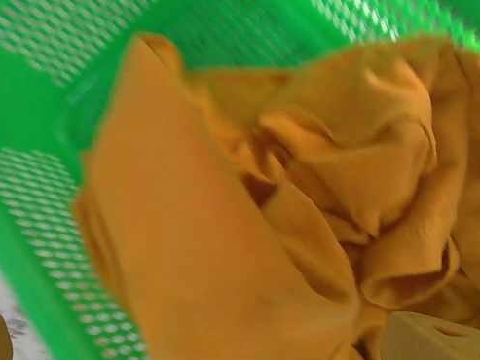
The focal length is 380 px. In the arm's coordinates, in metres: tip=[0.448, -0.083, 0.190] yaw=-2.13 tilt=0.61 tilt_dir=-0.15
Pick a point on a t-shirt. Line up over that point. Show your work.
T-shirt: at (271, 234)
Where the gripper would land: (238, 293)
Offset right in the picture ≈ 0.013 m
Offset up in the picture ≈ 0.024 m
Picture right, in the arm's axes = (cos(yaw), sin(yaw)) = (cos(-2.13), sin(-2.13)) = (-0.531, -0.848)
Picture up, in the arm's axes = (-sin(yaw), cos(yaw)) = (0.848, -0.531)
Move = offset right × picture right + offset up × picture up = 0.013 × (-0.531, -0.848) + 0.024 × (0.848, -0.531) = (0.013, -0.024) m
Goal = tip + move = (0.448, -0.083) + (0.013, -0.024) = (0.461, -0.107) m
Distance to move = √(0.013² + (-0.024)²) = 0.027 m
Lined up before the move (within 0.02 m)? 0.027 ≥ 0.02, so no
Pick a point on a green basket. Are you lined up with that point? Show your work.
Green basket: at (9, 89)
Where the gripper would land: (238, 293)
Offset right in the picture ≈ -0.161 m
Offset up in the picture ≈ 0.121 m
Picture right, in the arm's axes = (cos(yaw), sin(yaw)) = (cos(-2.13), sin(-2.13)) = (-0.531, -0.848)
Picture up, in the arm's axes = (-sin(yaw), cos(yaw)) = (0.848, -0.531)
Move = offset right × picture right + offset up × picture up = -0.161 × (-0.531, -0.848) + 0.121 × (0.848, -0.531) = (0.188, 0.072) m
Goal = tip + move = (0.448, -0.083) + (0.188, 0.072) = (0.636, -0.011) m
Distance to move = √(0.188² + 0.072²) = 0.201 m
Lined up (within 0.02 m)? 0.201 ≥ 0.02, so no
